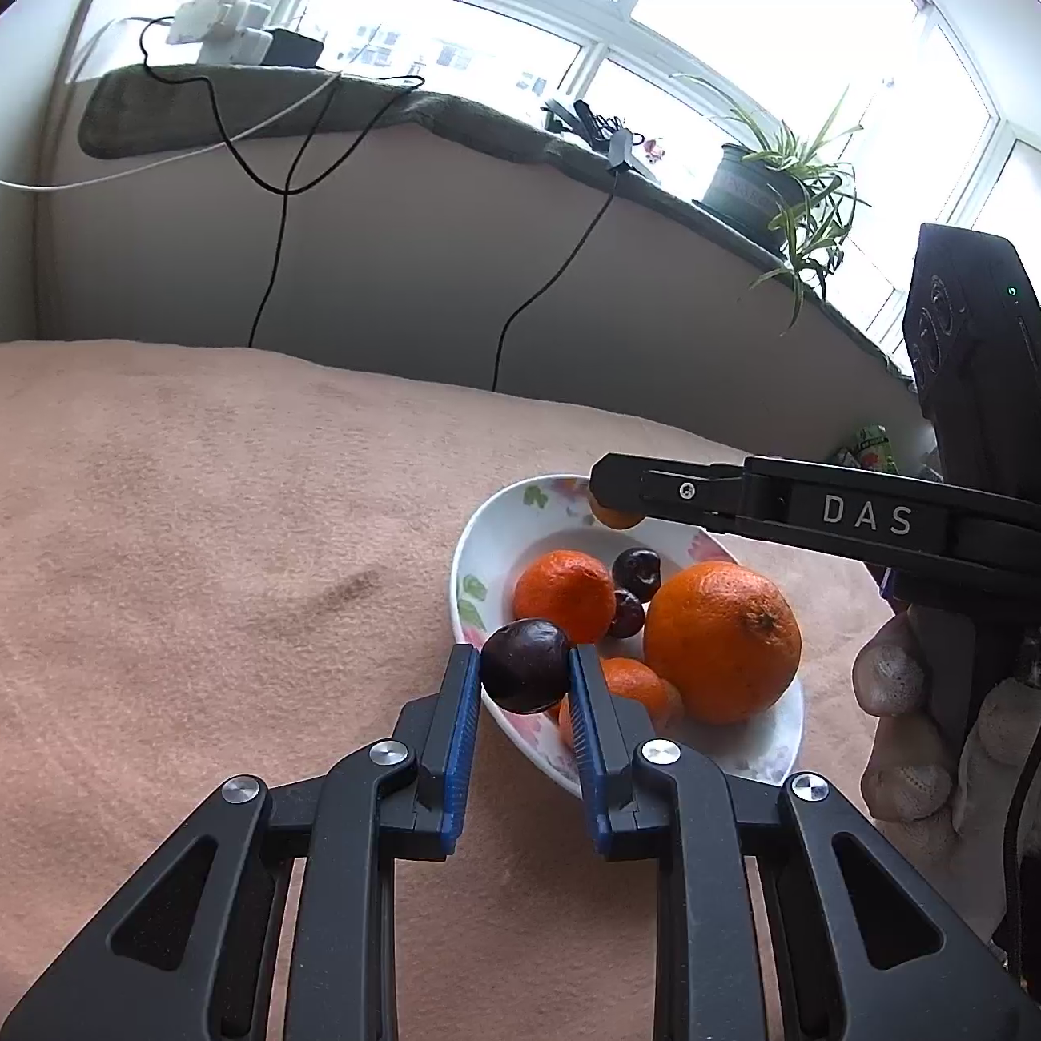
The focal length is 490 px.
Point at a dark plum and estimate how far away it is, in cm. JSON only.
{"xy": [525, 664], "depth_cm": 11.2}
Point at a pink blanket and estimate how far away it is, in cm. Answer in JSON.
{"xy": [173, 560], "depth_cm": 16.0}
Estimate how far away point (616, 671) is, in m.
0.150
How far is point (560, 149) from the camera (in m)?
0.328
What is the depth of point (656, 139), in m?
0.876
